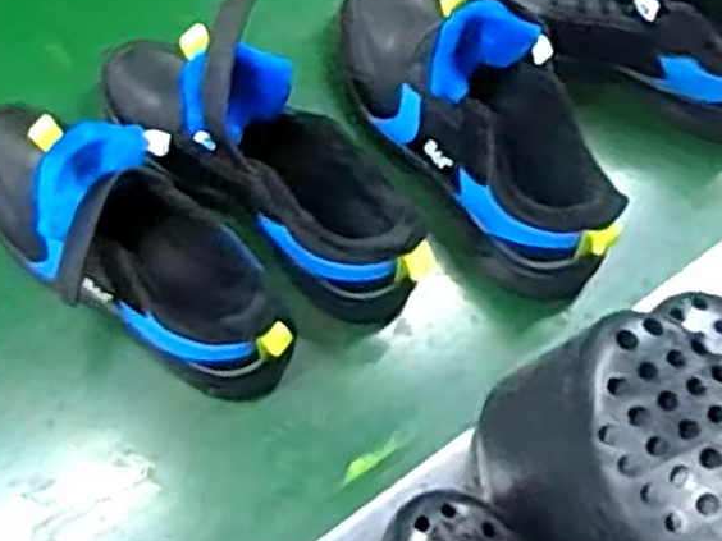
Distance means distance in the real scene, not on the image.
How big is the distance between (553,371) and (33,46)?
0.506 m

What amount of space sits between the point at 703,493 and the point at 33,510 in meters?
0.429

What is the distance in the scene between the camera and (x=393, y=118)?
79.0 centimetres

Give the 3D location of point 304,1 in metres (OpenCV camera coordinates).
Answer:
(-0.049, -0.224, 0.865)

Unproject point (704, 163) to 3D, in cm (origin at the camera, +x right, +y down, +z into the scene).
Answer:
(27.2, -8.5, 86.8)

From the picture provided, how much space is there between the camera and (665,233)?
2.823 feet

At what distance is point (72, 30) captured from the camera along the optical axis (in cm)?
83.6

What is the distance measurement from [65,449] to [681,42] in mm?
544

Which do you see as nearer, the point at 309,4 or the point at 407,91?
the point at 407,91

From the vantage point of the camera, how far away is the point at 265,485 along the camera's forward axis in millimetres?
732

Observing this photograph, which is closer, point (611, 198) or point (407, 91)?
point (611, 198)

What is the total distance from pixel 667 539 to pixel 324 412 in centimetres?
28.8

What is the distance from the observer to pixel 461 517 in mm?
559

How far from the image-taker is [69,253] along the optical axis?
63.1 cm

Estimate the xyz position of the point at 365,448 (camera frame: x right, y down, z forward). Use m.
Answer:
(0.002, 0.129, 0.741)

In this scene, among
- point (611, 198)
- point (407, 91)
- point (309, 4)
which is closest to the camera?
point (611, 198)

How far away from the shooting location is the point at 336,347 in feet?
2.528

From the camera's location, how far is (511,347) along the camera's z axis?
0.812 meters

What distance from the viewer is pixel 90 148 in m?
0.644

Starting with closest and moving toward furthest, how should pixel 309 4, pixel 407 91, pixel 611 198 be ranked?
pixel 611 198
pixel 407 91
pixel 309 4

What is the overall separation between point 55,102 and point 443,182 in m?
0.324

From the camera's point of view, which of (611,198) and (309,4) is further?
(309,4)

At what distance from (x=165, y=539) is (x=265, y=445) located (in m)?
0.099
